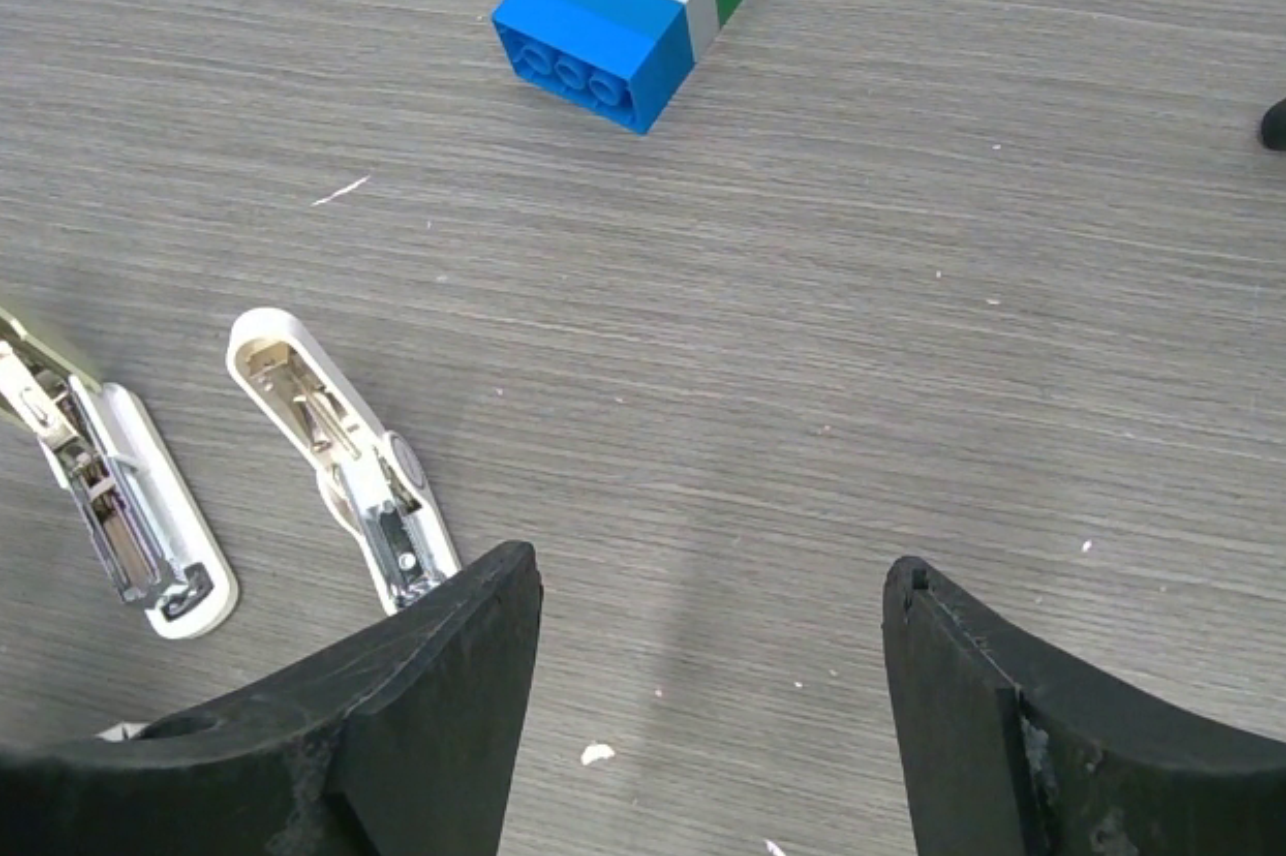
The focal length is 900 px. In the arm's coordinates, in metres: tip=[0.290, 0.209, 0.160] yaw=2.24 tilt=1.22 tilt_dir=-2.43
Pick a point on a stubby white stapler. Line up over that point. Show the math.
Stubby white stapler: pixel (375, 491)
Where the gripper would land: (771, 676)
Offset right in the image: about -0.128 m
Offset up in the image: about 0.058 m
Image right, in the arm's axes = (cos(yaw), sin(yaw)) = (cos(2.24), sin(2.24)) = (-0.620, 0.784)
Image up, in the arm's axes = (-sin(yaw), cos(yaw)) = (-0.784, -0.620)
Move = offset right * image right + offset up * image up = -0.128 * (-0.620, 0.784) + 0.058 * (-0.784, -0.620) = (0.034, -0.136) m
Target = tip + move = (0.290, 0.209) + (0.034, -0.136) = (0.324, 0.073) m
Length of the move = sqrt(0.034^2 + (-0.136)^2) = 0.140 m
Lined up already (within 0.02 m)? 0.140 >= 0.02, so no
